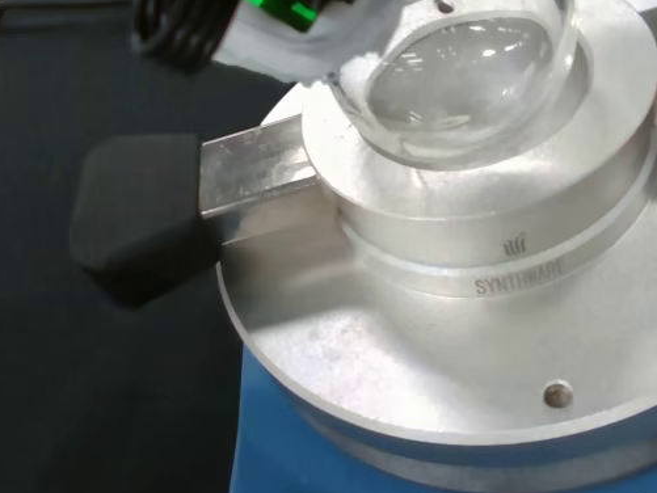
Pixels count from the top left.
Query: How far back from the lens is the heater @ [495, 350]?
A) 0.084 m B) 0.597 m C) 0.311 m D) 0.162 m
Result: D
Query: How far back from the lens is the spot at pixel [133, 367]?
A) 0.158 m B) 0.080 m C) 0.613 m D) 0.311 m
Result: D
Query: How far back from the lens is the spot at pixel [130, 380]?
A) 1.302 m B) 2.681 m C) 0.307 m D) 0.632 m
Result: C
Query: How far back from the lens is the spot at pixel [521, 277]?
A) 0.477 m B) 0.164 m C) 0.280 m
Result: B
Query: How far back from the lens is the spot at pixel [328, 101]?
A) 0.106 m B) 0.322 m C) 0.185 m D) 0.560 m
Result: C
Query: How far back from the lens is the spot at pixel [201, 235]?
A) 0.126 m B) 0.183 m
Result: B
